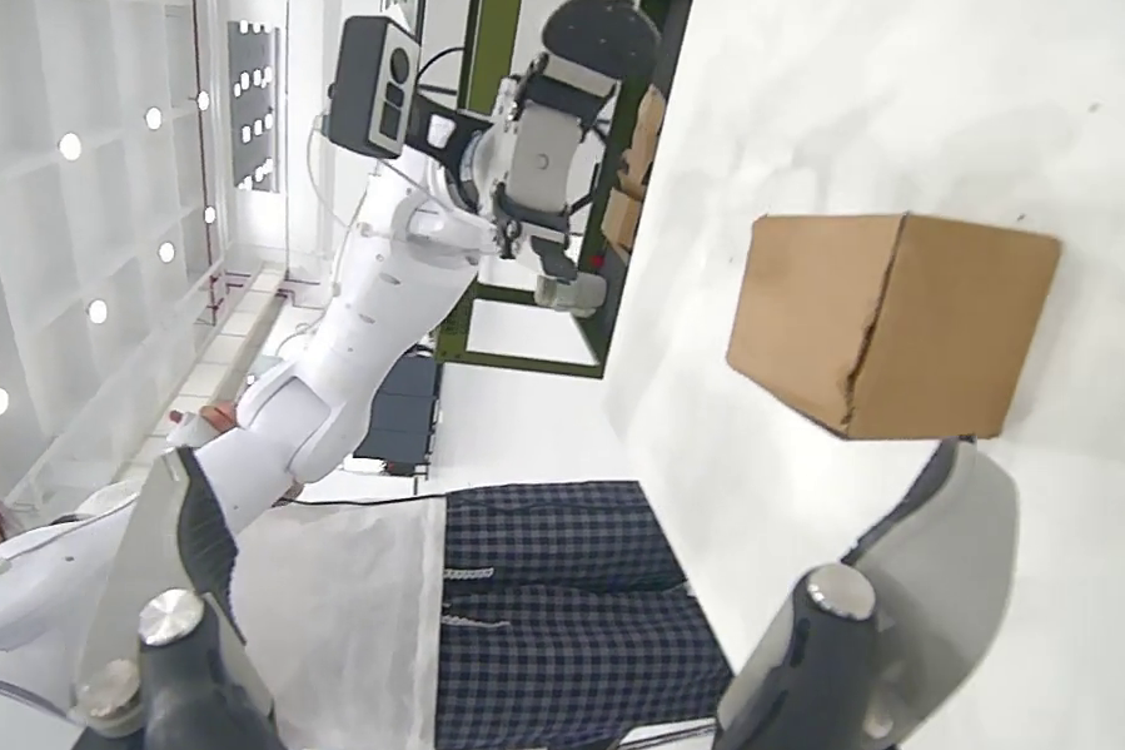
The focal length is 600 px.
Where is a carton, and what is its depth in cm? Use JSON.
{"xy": [891, 326], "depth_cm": 21.7}
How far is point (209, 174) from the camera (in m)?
6.53
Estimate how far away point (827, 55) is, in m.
0.35
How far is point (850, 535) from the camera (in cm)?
32.4
